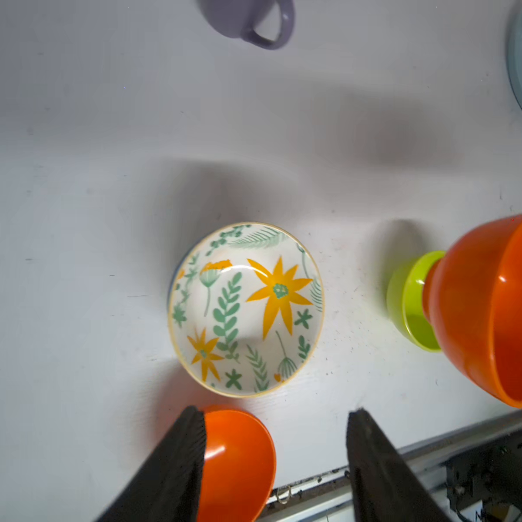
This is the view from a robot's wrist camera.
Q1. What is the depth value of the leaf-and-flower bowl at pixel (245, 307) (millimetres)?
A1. Approximately 263 mm

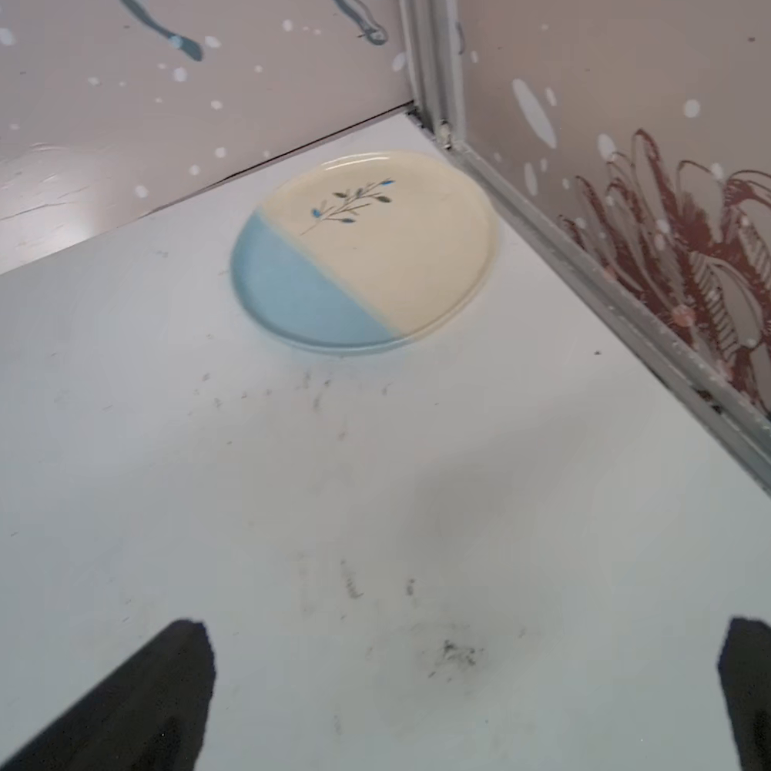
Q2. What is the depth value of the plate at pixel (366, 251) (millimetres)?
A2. Approximately 403 mm

